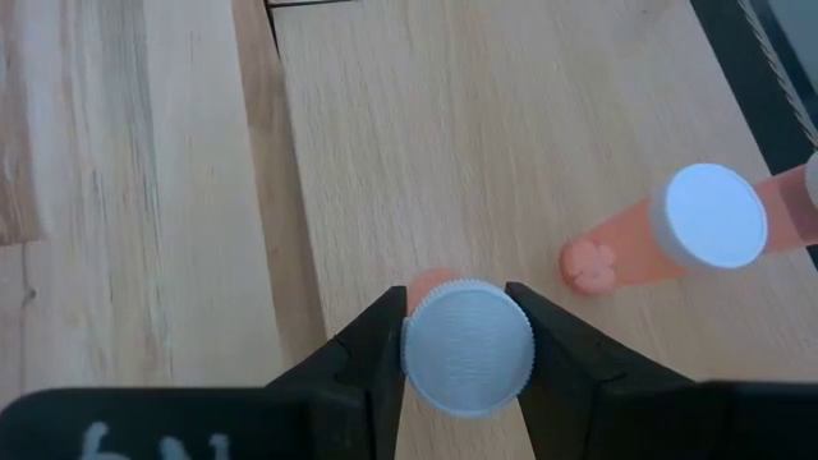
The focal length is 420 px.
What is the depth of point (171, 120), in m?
0.20
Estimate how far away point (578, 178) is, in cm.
16.6
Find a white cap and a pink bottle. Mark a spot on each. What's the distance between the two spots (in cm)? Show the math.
White cap: at (467, 355), depth: about 8.1 cm
Pink bottle: at (694, 229), depth: about 9.5 cm
Gap across the image: about 5.9 cm
Depth gap = 9.5 - 8.1 = 1.4 cm
Straight-line distance = sqrt(gap across the image^2 + depth gap^2) = sqrt(5.9^2 + 1.4^2) = 6.1 cm
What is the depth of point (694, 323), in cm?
15.4
